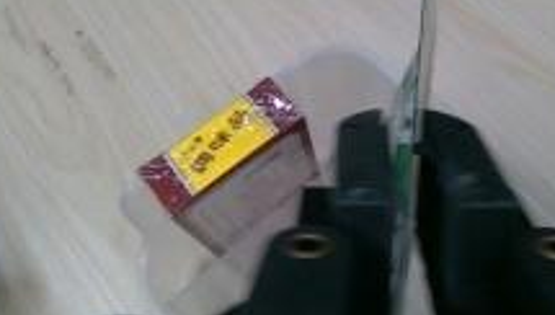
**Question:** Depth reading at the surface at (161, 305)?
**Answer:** approx. 31.4 centimeters

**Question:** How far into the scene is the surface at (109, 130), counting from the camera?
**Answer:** approx. 36.4 centimeters

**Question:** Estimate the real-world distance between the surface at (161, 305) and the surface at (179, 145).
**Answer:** approx. 13.8 centimeters

